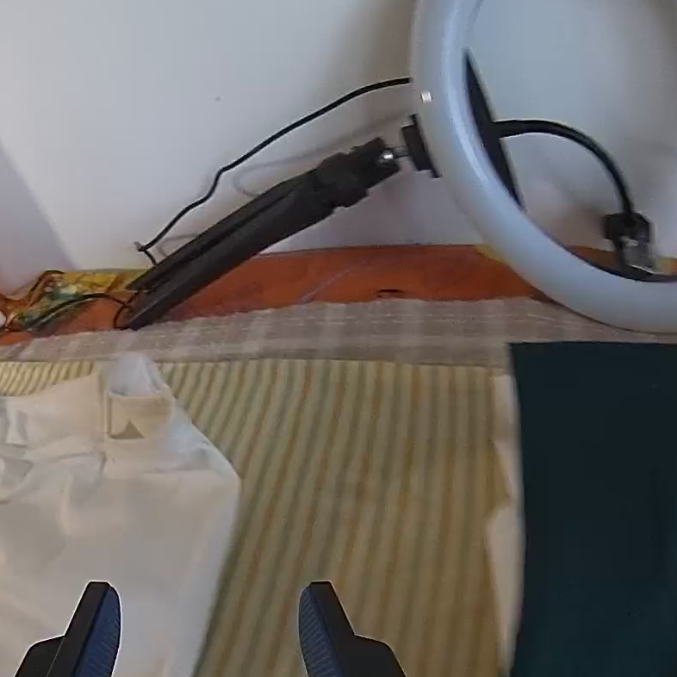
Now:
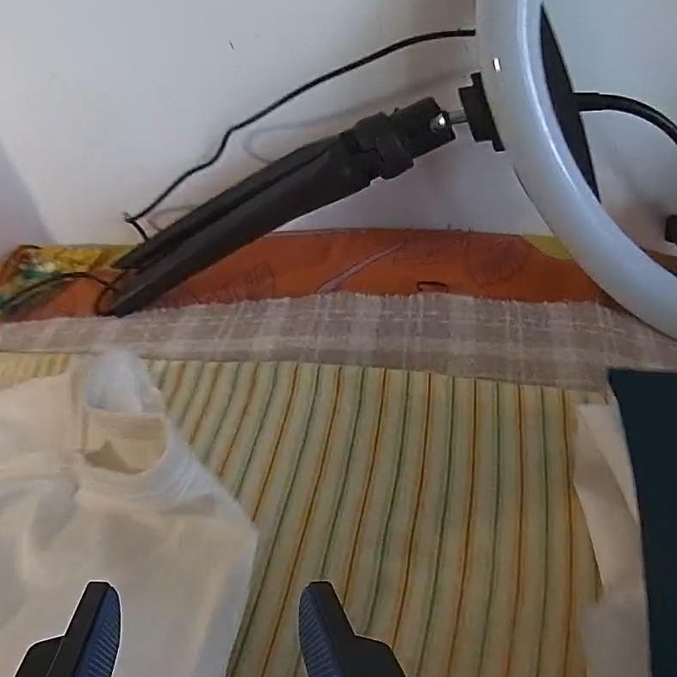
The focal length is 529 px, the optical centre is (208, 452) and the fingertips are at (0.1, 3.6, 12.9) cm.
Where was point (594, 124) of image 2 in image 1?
[526, 146]
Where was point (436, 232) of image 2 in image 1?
[398, 247]
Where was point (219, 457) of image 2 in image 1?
[215, 433]
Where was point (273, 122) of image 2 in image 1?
[256, 162]
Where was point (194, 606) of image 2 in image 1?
[194, 537]
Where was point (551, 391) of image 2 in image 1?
[479, 370]
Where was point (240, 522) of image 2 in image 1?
[230, 474]
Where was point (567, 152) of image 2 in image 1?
[490, 174]
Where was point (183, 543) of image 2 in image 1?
[187, 492]
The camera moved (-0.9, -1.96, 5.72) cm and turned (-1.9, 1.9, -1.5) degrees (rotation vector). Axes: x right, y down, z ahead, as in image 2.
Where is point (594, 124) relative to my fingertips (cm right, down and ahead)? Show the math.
Same point in image 1: (526, 146)
Lens distortion: too large to triangulate
Depth: about 15.9 cm
Right of the camera: about 18.0 cm
Down from the camera: about -15.3 cm
Offset = (right, down, depth) - fingertips = (18.0, -15.3, 15.9) - (0.1, 3.6, 12.9) = (17.9, -18.9, 3.0) cm
Is that point where the fingertips would close? no
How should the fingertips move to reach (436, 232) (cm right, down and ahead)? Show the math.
Same point in image 1: (398, 247)
Lens distortion: too large to triangulate
Depth: about 26.3 cm
Right of the camera: about 13.0 cm
Down from the camera: about -12.6 cm
Offset = (right, down, depth) - fingertips = (13.0, -12.6, 26.3) - (0.1, 3.6, 12.9) = (12.9, -16.2, 13.4) cm
Is that point where the fingertips would close? no
